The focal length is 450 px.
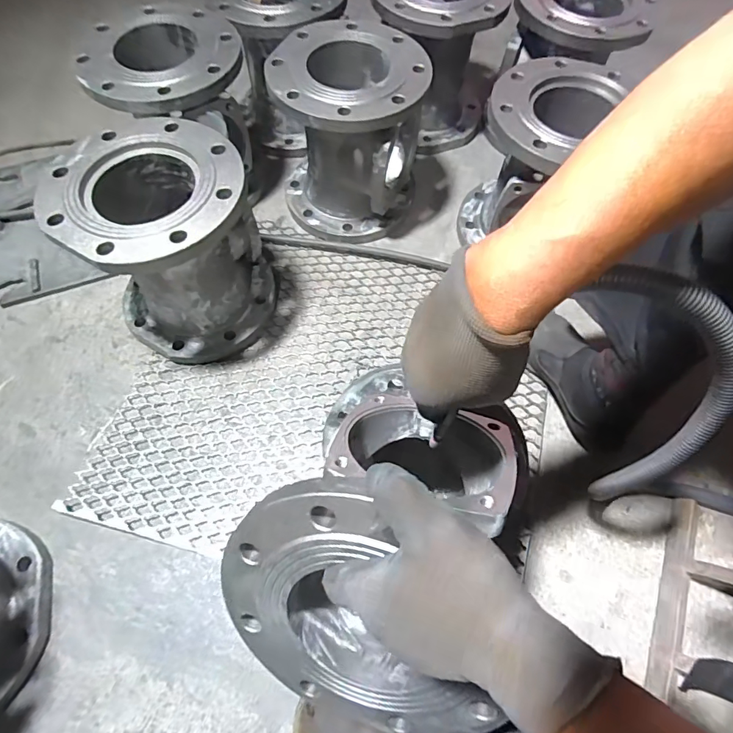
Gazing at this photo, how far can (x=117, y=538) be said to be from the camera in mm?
598

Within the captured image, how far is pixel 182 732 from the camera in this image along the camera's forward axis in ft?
1.668

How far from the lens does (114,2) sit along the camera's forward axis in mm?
1153

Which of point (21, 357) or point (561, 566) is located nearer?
point (561, 566)

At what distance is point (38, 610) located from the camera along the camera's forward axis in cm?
54.0

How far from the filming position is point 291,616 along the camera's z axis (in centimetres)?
37.2

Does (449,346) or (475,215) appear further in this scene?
(475,215)

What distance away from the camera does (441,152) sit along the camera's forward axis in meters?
0.944

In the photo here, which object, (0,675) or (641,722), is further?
(0,675)

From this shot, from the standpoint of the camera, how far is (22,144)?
3.144 feet

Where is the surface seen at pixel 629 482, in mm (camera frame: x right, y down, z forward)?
(272, 120, 464)

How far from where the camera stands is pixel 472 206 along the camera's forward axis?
859 millimetres

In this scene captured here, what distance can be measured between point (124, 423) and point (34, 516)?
0.521 ft

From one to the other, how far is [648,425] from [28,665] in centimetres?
81.4

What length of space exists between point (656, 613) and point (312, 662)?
462mm

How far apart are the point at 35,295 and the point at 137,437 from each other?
1.092 ft

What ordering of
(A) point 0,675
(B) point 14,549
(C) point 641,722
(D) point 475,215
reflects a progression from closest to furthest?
1. (C) point 641,722
2. (A) point 0,675
3. (B) point 14,549
4. (D) point 475,215

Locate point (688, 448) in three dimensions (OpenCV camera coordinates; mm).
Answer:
(278, 71, 388)

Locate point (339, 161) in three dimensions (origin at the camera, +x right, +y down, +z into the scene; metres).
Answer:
(-0.045, -0.346, 0.757)

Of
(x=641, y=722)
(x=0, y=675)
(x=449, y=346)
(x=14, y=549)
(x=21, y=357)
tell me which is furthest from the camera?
(x=21, y=357)

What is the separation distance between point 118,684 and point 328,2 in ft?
3.427

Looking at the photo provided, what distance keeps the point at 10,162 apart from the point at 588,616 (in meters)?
1.250

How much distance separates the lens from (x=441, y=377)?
309mm
